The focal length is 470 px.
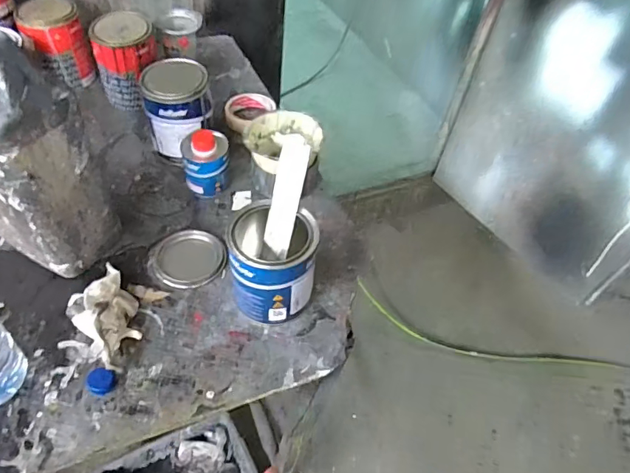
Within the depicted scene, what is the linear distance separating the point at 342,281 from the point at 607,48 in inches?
39.52

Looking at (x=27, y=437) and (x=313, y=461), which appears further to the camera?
(x=313, y=461)

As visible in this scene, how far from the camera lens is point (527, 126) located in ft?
4.826

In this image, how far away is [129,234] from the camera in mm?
699

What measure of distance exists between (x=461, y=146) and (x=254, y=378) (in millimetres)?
1377

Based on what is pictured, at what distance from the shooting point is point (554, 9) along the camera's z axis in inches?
51.28

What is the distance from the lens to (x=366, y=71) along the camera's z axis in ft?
8.229

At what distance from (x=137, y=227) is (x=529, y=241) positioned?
4.399 ft

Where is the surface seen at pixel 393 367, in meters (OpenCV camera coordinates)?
(0.272, 0.459, 1.623)

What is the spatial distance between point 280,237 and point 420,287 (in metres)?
1.563

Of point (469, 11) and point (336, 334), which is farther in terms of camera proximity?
point (469, 11)

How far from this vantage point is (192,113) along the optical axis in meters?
0.743

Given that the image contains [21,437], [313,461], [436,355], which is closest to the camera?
[21,437]

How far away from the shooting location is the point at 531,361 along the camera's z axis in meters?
1.656

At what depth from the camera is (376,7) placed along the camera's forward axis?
2325 mm

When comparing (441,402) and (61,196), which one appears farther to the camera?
(441,402)

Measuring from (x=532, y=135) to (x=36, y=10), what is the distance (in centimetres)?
131.1

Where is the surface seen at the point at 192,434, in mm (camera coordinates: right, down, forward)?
(-356, 577, 1301)

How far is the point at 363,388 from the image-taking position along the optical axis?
158.4 cm

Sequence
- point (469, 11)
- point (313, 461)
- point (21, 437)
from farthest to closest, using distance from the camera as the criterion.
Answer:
point (469, 11), point (313, 461), point (21, 437)

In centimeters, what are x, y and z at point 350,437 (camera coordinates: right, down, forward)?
(11.0, 63.9, 145.2)

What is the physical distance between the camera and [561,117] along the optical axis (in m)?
1.379

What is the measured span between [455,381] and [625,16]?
1106 mm
